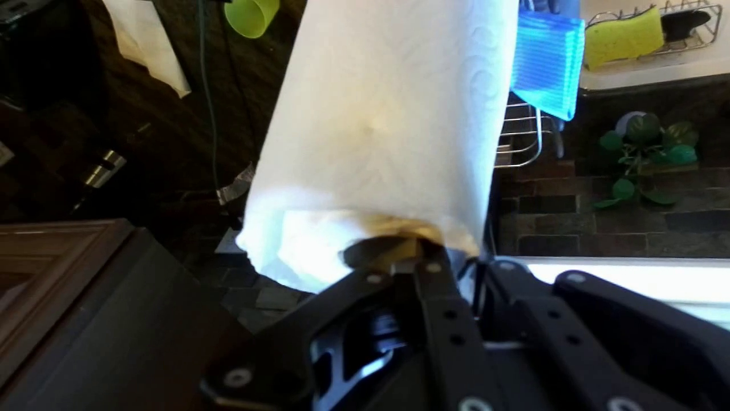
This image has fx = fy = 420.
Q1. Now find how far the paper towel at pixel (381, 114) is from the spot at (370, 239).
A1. Best guess: 45 millimetres.

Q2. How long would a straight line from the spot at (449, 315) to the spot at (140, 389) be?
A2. Somewhere around 479 millimetres.

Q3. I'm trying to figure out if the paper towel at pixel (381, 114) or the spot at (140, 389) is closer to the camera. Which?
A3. That's the paper towel at pixel (381, 114).

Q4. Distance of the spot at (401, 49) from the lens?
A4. Looks like 153 millimetres.

